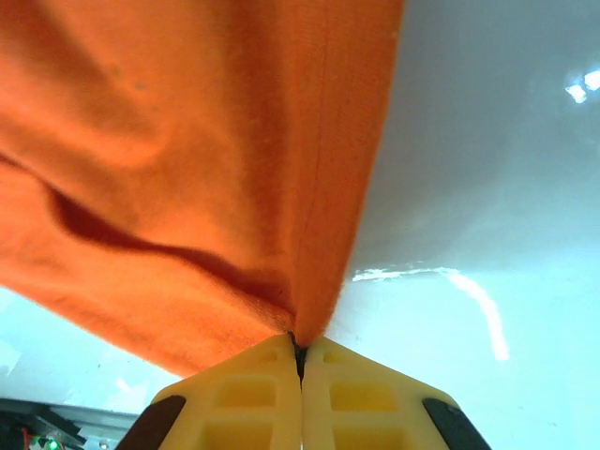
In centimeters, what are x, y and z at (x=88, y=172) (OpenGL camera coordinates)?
(-5.6, 1.4, -9.8)

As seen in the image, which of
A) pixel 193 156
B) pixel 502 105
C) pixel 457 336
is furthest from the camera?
pixel 457 336

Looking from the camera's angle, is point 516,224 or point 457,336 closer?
point 516,224

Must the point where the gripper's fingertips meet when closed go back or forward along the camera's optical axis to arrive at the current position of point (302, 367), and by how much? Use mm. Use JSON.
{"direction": "back", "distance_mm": 19}

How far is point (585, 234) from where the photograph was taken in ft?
0.25

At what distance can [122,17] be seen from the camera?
70mm

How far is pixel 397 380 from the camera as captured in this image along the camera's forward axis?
6.9 centimetres

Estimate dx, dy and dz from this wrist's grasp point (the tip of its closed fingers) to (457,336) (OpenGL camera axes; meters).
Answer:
(0.046, 0.001, -0.014)

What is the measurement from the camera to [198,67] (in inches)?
2.84

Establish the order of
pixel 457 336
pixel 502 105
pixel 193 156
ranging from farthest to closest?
pixel 457 336, pixel 193 156, pixel 502 105

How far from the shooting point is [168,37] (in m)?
0.07

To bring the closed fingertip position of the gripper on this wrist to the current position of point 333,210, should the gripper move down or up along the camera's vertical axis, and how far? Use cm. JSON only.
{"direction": "up", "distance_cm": 3.7}

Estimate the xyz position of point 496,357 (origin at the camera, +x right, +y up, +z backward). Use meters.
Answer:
(0.060, -0.040, -0.110)

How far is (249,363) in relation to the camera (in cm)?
7.6

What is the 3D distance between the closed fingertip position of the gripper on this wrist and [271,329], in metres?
0.02

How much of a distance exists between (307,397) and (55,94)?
8.7 cm

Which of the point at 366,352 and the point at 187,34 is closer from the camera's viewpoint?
the point at 187,34

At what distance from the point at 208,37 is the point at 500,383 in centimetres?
12.9

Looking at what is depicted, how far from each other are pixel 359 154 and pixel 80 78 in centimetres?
6.4

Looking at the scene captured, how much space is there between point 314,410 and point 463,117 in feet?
0.19

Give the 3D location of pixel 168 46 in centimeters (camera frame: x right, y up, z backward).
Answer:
(-2.5, 3.5, -7.1)

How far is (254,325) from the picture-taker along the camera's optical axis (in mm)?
115

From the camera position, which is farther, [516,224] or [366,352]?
[366,352]

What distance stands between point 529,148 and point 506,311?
0.159ft

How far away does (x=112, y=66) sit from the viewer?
0.257ft

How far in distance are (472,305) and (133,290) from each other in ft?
0.35

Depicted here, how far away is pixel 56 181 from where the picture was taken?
102mm
